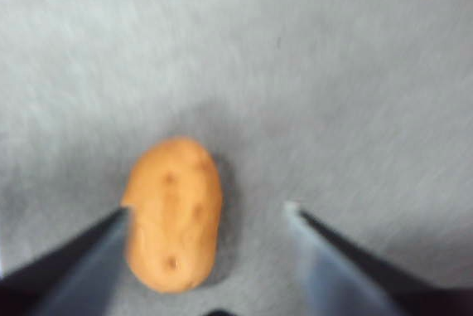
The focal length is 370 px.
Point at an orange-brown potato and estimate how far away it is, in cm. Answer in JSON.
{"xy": [173, 214], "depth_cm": 20.8}
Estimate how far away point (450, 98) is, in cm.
26.0
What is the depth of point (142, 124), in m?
0.287
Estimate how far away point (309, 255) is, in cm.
10.4
